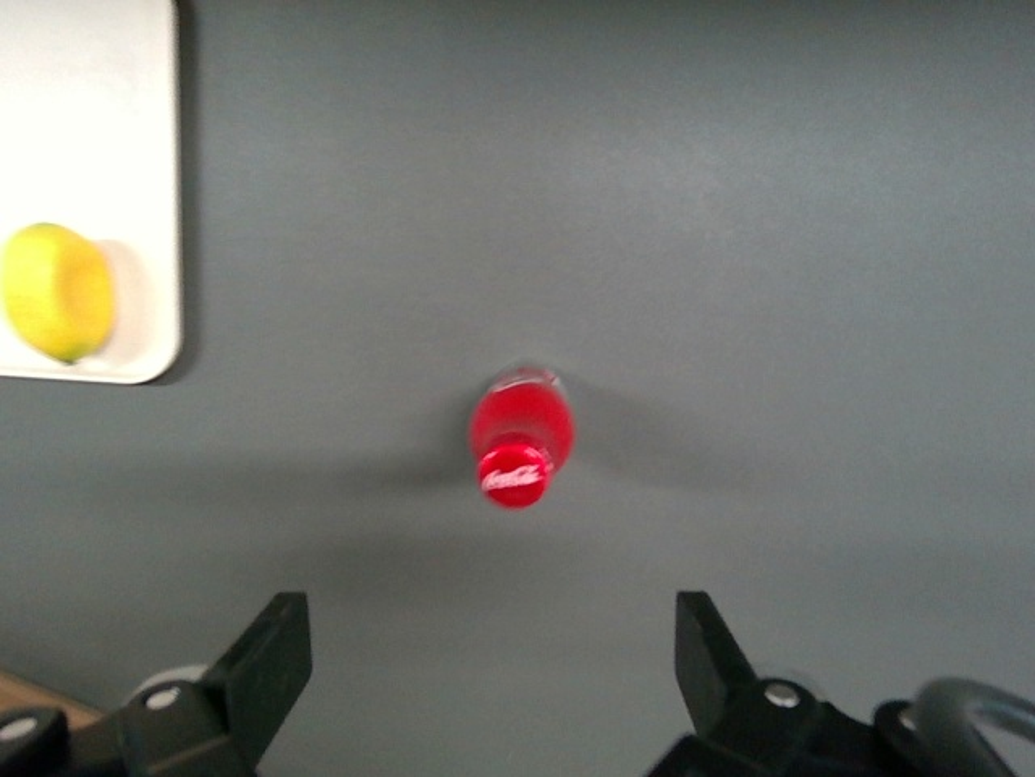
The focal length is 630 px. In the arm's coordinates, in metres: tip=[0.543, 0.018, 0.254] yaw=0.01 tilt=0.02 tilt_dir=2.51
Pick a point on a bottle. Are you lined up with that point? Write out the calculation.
Bottle: pixel (523, 424)
Going straight down, the gripper lands at: (507, 489)
Offset right in the picture ≈ 0.006 m
Offset up in the picture ≈ 0.021 m
Picture right, in the arm's axes = (cos(yaw), sin(yaw)) = (cos(0.01), sin(0.01)) = (1.000, 0.010)
Picture up, in the arm's axes = (-sin(yaw), cos(yaw)) = (-0.010, 1.000)
Move = offset right * picture right + offset up * picture up = 0.006 * (1.000, 0.010) + 0.021 * (-0.010, 1.000) = (0.006, 0.021) m
Target = tip + move = (0.543, 0.018) + (0.006, 0.021) = (0.549, 0.039) m
Length of the move = sqrt(0.006^2 + 0.021^2) = 0.022 m
Lined up (within 0.02 m)? 0.022 >= 0.02, so no
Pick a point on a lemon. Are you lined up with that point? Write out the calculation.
Lemon: pixel (55, 275)
Going straight down, the gripper lands at: (507, 489)
Offset right in the picture ≈ -0.269 m
Offset up in the picture ≈ 0.101 m
Picture right, in the arm's axes = (cos(yaw), sin(yaw)) = (cos(0.01), sin(0.01)) = (1.000, 0.010)
Picture up, in the arm's axes = (-sin(yaw), cos(yaw)) = (-0.010, 1.000)
Move = offset right * picture right + offset up * picture up = -0.269 * (1.000, 0.010) + 0.101 * (-0.010, 1.000) = (-0.270, 0.098) m
Target = tip + move = (0.543, 0.018) + (-0.270, 0.098) = (0.273, 0.116) m
Length of the move = sqrt((-0.270)^2 + 0.098^2) = 0.287 m
Lined up (within 0.02 m)? 0.287 >= 0.02, so no
